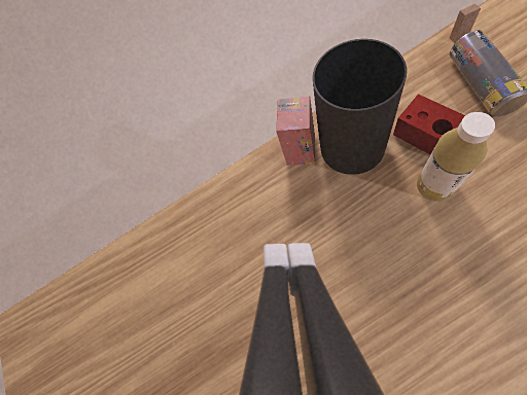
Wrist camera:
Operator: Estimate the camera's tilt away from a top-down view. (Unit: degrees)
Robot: 25°
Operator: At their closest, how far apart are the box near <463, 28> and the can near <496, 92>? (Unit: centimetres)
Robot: 3.0 cm
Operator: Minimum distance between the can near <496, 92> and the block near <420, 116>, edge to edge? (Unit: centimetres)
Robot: 4.4 cm
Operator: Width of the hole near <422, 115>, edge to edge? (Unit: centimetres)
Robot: 1.4 cm
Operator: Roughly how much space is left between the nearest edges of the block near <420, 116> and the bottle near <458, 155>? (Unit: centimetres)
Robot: 1.7 cm
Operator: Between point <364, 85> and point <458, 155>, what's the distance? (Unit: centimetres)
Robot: 16.8 cm
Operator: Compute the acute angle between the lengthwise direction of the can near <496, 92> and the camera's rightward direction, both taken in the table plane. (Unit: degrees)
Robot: 76°
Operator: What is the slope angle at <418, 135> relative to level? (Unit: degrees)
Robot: 89°
